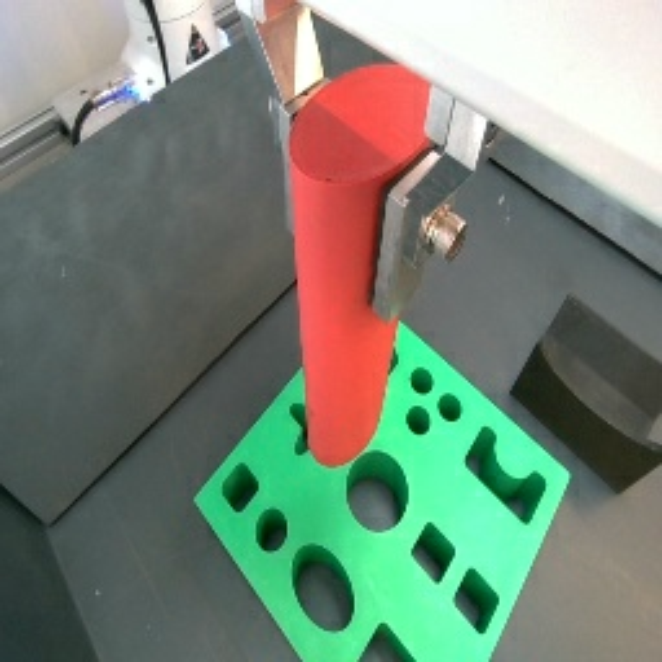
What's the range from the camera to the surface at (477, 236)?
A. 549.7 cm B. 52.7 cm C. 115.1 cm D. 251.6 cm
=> B. 52.7 cm
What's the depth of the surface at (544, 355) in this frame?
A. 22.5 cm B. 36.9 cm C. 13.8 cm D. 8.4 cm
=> B. 36.9 cm
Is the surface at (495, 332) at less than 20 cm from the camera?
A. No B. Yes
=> A. No
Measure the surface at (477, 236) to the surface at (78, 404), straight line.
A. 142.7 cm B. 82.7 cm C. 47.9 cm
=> C. 47.9 cm
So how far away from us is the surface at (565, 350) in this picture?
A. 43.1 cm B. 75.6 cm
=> A. 43.1 cm
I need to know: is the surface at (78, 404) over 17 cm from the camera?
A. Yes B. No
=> A. Yes
